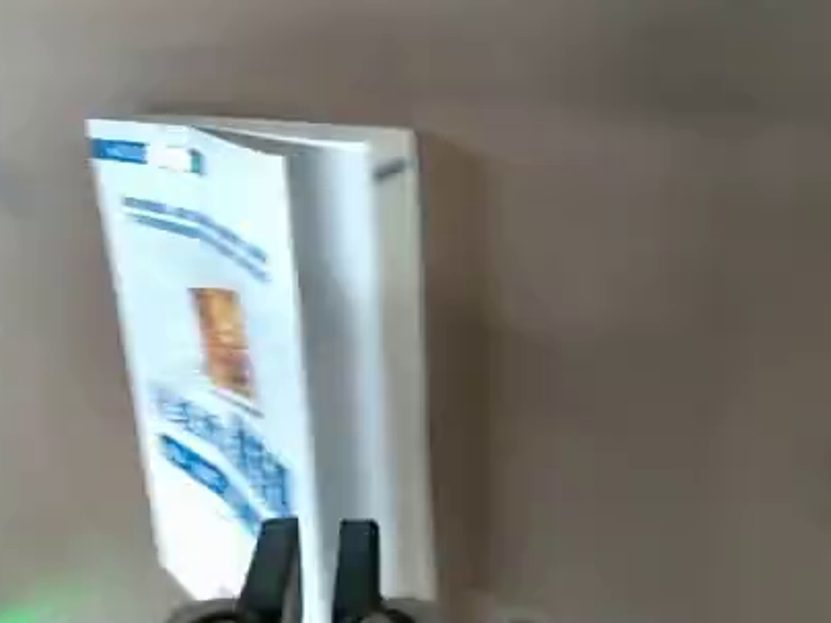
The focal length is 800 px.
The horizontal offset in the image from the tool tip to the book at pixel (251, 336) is 3.3 cm to the left.
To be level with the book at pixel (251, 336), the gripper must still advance 13.2 cm.
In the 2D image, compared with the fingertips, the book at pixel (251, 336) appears higher.
